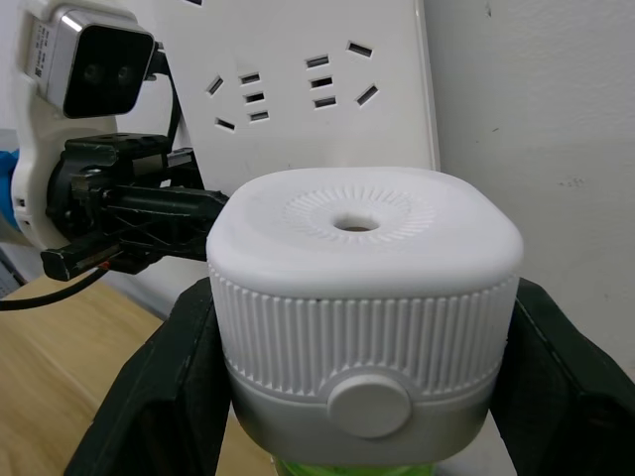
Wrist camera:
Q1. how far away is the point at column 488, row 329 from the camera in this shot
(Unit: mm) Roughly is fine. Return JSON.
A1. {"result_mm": 63}

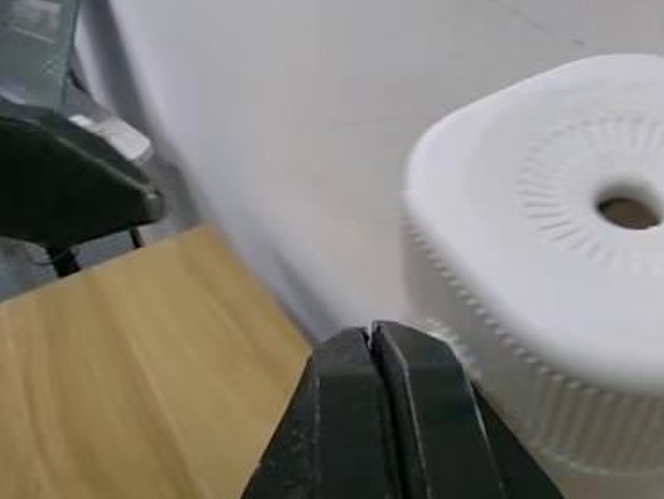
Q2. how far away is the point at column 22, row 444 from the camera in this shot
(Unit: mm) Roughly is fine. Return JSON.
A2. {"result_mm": 420}

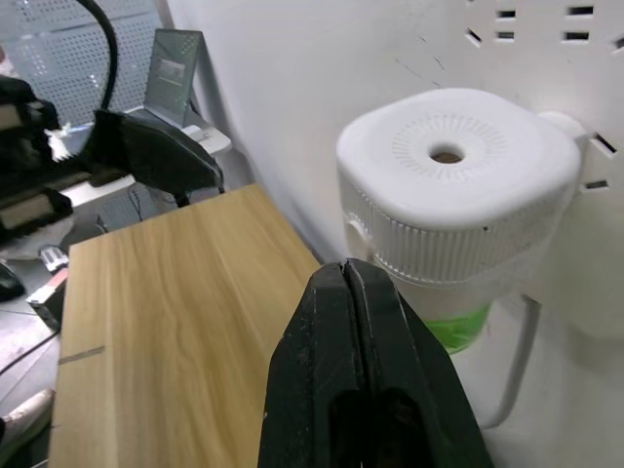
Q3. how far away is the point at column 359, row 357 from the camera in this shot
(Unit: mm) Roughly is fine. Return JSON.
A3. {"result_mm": 65}

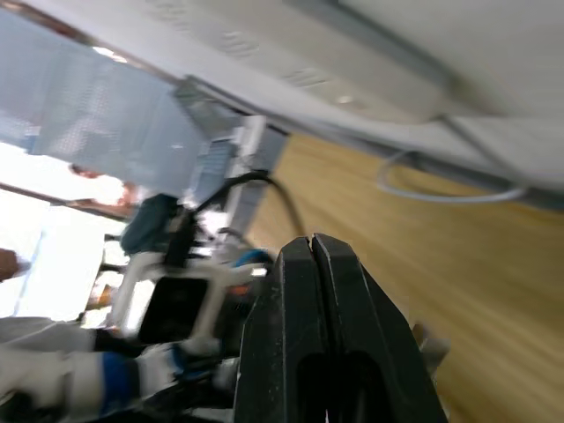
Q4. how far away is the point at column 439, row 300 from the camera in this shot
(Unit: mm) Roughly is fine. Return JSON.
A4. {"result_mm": 332}

